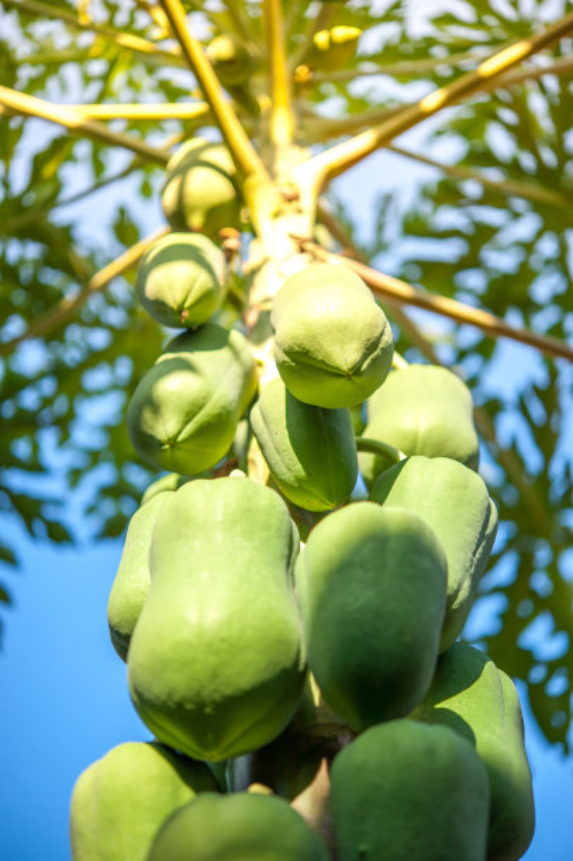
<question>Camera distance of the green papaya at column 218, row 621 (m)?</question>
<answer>~0.94 m.</answer>
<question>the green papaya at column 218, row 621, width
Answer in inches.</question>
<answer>~4 in.</answer>
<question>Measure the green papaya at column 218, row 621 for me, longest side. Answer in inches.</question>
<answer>~7 in.</answer>
